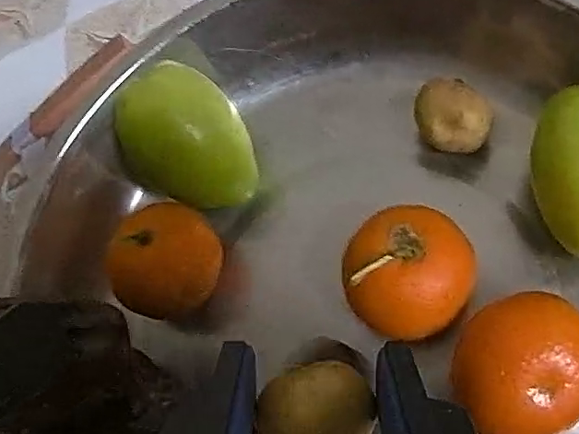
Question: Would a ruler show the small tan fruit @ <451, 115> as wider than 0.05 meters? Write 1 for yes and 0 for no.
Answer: 0

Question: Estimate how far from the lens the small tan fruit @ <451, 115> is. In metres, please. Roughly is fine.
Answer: 0.16 meters from the camera.

